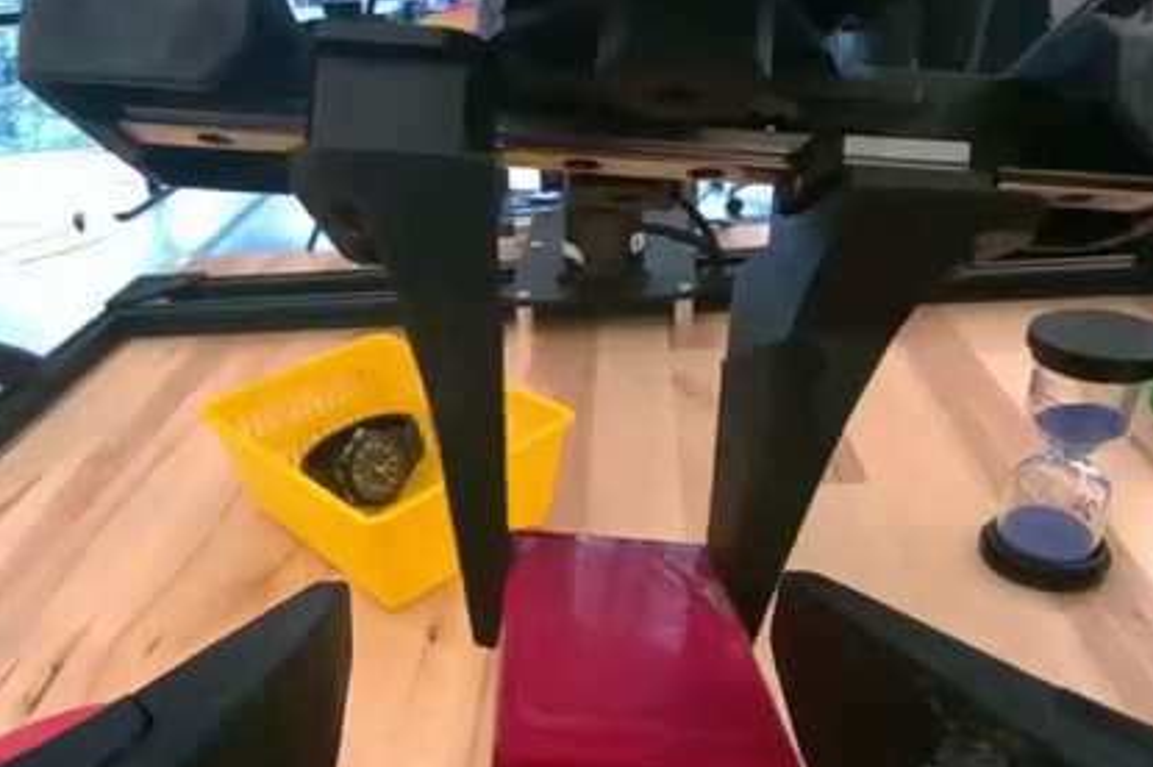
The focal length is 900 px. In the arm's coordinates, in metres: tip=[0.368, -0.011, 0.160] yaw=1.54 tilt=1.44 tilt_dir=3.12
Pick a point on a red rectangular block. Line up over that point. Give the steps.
Red rectangular block: pixel (632, 698)
Spot straight below the gripper: (579, 668)
Gap right in the image ≈ 0.006 m
Gap up in the image ≈ -0.006 m
Image right, in the arm's axes = (cos(yaw), sin(yaw)) = (cos(1.54), sin(1.54)) = (0.031, 1.000)
Image up, in the arm's axes = (-sin(yaw), cos(yaw)) = (-1.000, 0.031)
Move = gap right · image right + gap up · image up = 0.006 · (0.031, 1.000) + (-0.006) · (-1.000, 0.031) = (0.006, 0.006) m
New position = tip + move = (0.368, -0.011) + (0.006, 0.006) = (0.374, -0.005) m
Distance to move = √(0.006² + 0.006²) = 0.008 m
Lined up before the move (within 0.02 m)? 0.008 < 0.02, so yes
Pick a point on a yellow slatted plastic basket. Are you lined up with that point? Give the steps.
Yellow slatted plastic basket: pixel (265, 462)
Spot straight below the gripper: (579, 668)
Gap right in the image ≈ -0.122 m
Gap up in the image ≈ 0.266 m
Image right, in the arm's axes = (cos(yaw), sin(yaw)) = (cos(1.54), sin(1.54)) = (0.031, 1.000)
Image up, in the arm's axes = (-sin(yaw), cos(yaw)) = (-1.000, 0.031)
Move = gap right · image right + gap up · image up = -0.122 · (0.031, 1.000) + 0.266 · (-1.000, 0.031) = (-0.270, -0.114) m
New position = tip + move = (0.368, -0.011) + (-0.270, -0.114) = (0.098, -0.125) m
Distance to move = √((-0.270)² + (-0.114)²) = 0.293 m
Lined up (within 0.02 m)? 0.293 ≥ 0.02, so no
